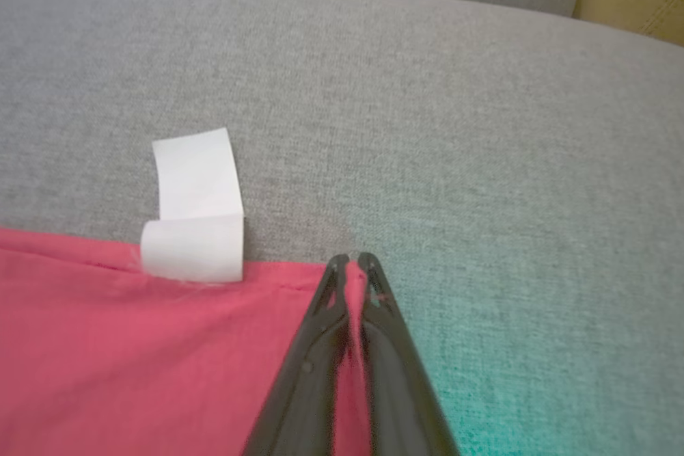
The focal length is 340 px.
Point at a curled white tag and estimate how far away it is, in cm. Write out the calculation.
Location: (197, 223)
Endpoints: (158, 204), (242, 204)
Size in the image = 242 - 158 = 84 px
Actual size ≈ 2.7 cm
Depth = focal length × actual size / size in the image = 340 × 2.7 / 84 = 10.9 cm
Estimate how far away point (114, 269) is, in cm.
9.9
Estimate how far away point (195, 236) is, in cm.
9.9
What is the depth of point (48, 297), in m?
0.094
